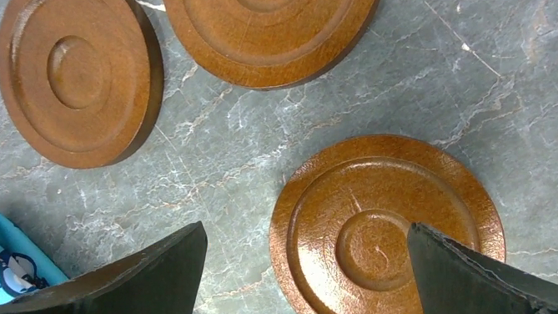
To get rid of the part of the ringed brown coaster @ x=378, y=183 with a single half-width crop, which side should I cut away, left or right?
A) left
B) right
B
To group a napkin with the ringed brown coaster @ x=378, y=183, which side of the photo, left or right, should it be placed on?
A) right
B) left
A
